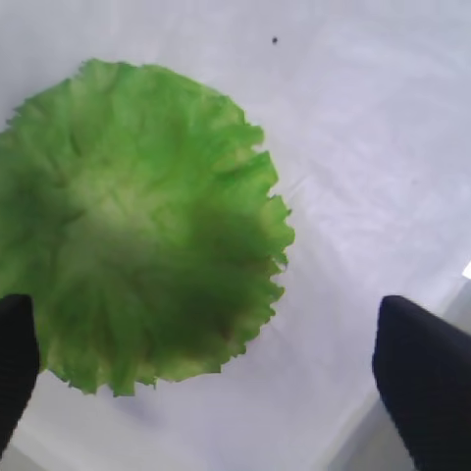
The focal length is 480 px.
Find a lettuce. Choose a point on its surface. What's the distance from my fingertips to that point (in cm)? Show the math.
Where the fingertips would meet: at (209, 353), depth ≈ 11.9 cm
Lettuce: at (129, 221), depth ≈ 16.9 cm
Ahead = object depth − fingertip depth = 16.9 − 11.9 = 5.0 cm
Right of the fingertips ≈ -2.8 cm
Down from the fingertips ≈ -3.3 cm
Straight-line distance = √(ahead² + right² + down²) = √(5.0² + (-2.8)² + (-3.3)²) = 6.6 cm
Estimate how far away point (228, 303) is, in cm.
16.6
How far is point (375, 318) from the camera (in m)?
0.184
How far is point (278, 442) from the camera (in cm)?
19.1
